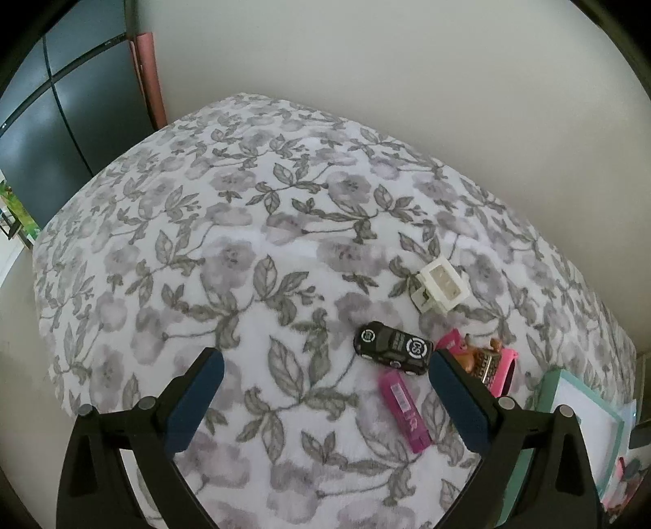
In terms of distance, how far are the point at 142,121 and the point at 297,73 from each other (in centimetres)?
102.9

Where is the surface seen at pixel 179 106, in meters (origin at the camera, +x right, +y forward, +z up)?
(-0.708, 0.849, 0.850)

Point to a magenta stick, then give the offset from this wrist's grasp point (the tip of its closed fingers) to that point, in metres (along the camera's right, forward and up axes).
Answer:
(403,411), offset (0.067, 0.052, -0.077)

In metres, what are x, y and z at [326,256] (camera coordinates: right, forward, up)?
(0.002, 0.261, 0.025)

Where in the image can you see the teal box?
(597,429)

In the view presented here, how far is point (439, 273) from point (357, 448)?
0.603 ft

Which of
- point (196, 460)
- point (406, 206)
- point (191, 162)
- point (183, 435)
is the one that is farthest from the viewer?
point (191, 162)

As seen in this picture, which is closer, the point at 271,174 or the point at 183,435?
the point at 183,435

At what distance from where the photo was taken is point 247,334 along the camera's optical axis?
221 mm

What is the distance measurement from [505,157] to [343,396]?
0.455 meters

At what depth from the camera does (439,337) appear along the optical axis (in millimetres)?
228

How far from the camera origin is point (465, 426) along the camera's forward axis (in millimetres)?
68

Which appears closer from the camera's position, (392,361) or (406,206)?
(392,361)

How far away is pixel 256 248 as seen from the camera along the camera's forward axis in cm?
26.6

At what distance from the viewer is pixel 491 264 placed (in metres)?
0.273

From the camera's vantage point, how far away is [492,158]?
1.098ft

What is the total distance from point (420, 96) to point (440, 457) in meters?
0.536

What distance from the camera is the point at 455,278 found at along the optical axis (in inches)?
9.02

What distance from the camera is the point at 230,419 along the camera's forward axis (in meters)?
0.181

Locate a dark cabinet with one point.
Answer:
(36, 121)

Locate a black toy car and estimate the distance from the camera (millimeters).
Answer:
[392, 347], 197 millimeters
